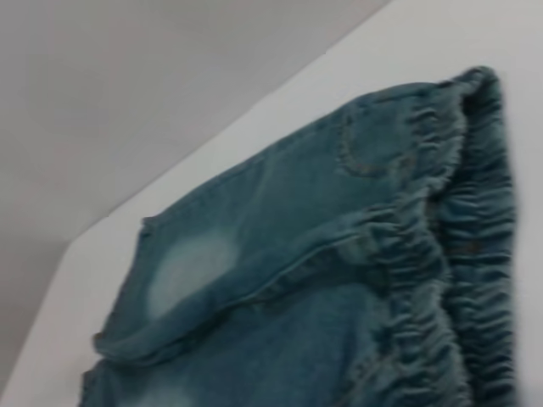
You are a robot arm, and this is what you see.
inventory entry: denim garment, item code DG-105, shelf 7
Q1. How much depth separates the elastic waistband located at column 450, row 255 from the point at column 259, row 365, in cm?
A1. 8.0 cm.

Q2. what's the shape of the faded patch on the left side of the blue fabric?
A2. it's a soft-edged, roughly oval patch.

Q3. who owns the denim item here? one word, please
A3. unknown

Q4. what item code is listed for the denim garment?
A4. it's DG-105

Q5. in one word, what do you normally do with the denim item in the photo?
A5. wear

